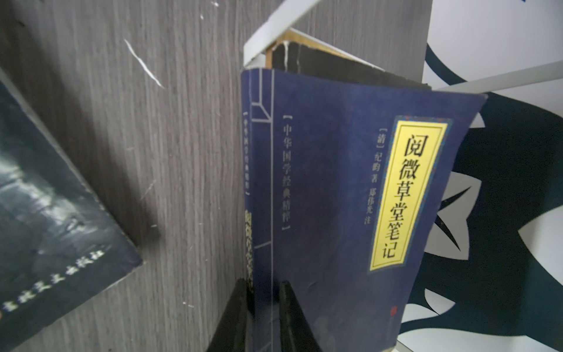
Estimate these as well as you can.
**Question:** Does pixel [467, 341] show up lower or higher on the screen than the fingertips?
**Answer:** lower

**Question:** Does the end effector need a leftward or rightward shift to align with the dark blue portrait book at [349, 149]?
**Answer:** right

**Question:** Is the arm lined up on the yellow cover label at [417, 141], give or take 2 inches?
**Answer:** no

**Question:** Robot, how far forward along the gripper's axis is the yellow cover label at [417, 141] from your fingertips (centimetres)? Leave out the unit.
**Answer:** 5

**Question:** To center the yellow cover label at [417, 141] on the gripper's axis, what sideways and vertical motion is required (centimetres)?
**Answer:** right by 9, up by 5

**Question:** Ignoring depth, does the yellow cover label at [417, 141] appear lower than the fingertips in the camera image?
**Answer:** no

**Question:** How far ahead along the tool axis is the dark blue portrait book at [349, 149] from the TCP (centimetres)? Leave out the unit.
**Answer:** 4

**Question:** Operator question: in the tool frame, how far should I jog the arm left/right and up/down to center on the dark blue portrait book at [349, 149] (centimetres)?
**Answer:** right by 4, up by 5

